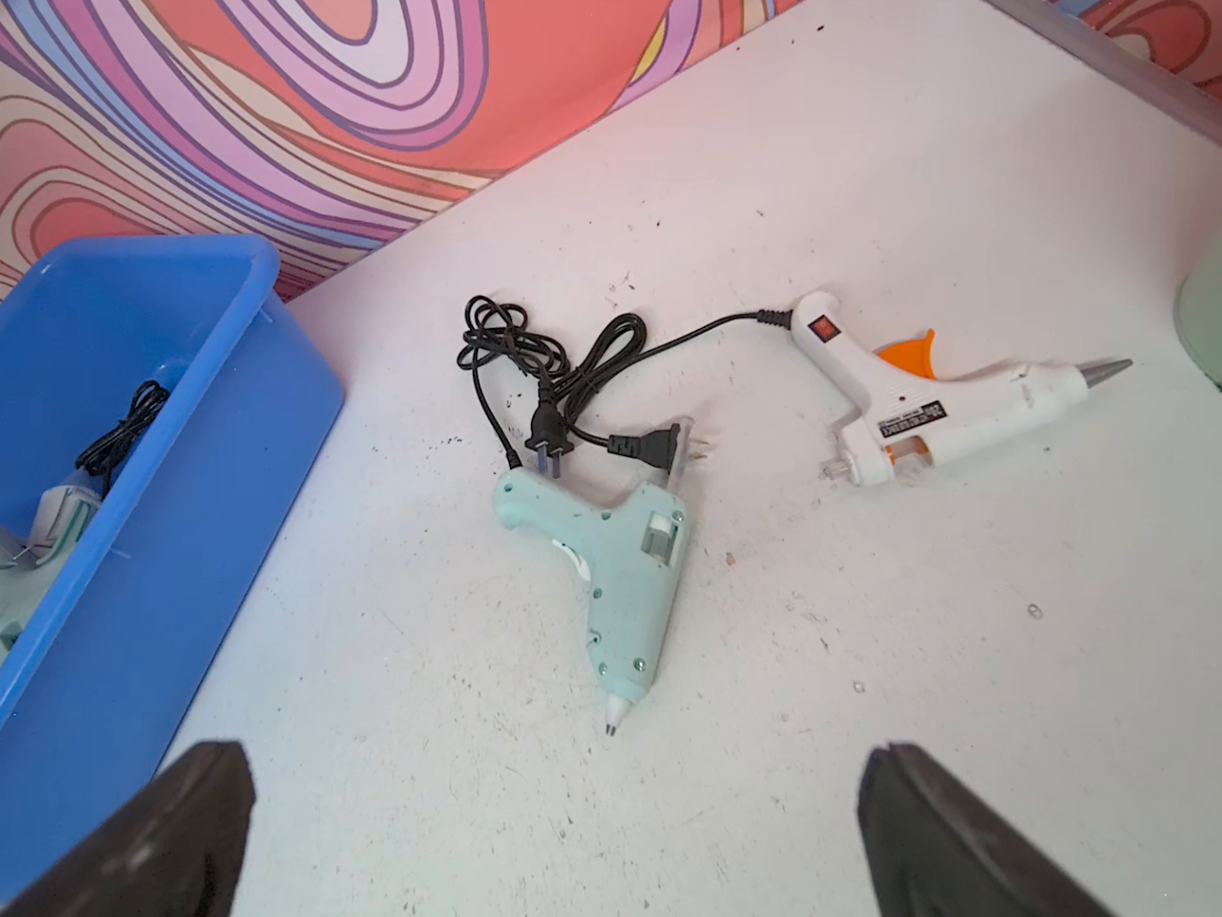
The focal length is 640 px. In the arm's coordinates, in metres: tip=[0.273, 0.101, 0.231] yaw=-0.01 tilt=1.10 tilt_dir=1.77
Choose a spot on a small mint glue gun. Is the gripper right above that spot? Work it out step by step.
Small mint glue gun: at (626, 544)
Going straight down, the gripper lands at: (764, 848)
Error right in the image ≈ -0.047 m
Error up in the image ≈ 0.126 m
Image right, in the arm's axes = (cos(yaw), sin(yaw)) = (cos(-0.01), sin(-0.01)) = (1.000, -0.010)
Image up, in the arm's axes = (-sin(yaw), cos(yaw)) = (0.010, 1.000)
Move = error right × image right + error up × image up = -0.047 × (1.000, -0.010) + 0.126 × (0.010, 1.000) = (-0.046, 0.126) m
New position = tip + move = (0.273, 0.101) + (-0.046, 0.126) = (0.227, 0.227) m
Distance to move = √((-0.046)² + 0.126²) = 0.134 m
Lined up (within 0.02 m)? 0.134 ≥ 0.02, so no
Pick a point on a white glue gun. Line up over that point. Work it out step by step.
White glue gun: at (922, 413)
Going straight down, the gripper lands at: (764, 848)
Error right in the image ≈ 0.104 m
Error up in the image ≈ 0.166 m
Image right, in the arm's axes = (cos(yaw), sin(yaw)) = (cos(-0.01), sin(-0.01)) = (1.000, -0.010)
Image up, in the arm's axes = (-sin(yaw), cos(yaw)) = (0.010, 1.000)
Move = error right × image right + error up × image up = 0.104 × (1.000, -0.010) + 0.166 × (0.010, 1.000) = (0.106, 0.165) m
New position = tip + move = (0.273, 0.101) + (0.106, 0.165) = (0.379, 0.266) m
Distance to move = √(0.106² + 0.165²) = 0.196 m
Lined up before the move (within 0.02 m)? 0.196 ≥ 0.02, so no
